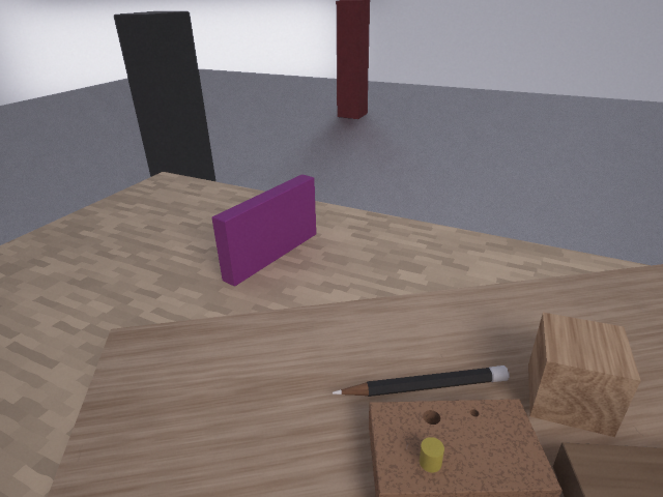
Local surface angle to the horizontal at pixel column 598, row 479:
0°
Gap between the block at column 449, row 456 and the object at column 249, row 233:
8 inches
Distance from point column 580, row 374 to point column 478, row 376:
3 inches
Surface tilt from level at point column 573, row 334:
0°
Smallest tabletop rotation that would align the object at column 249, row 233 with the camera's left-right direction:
54°
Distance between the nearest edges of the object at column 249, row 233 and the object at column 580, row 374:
10 inches
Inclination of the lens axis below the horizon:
30°
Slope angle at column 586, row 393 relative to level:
90°
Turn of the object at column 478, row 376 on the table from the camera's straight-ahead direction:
83°
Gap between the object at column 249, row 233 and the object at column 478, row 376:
7 inches
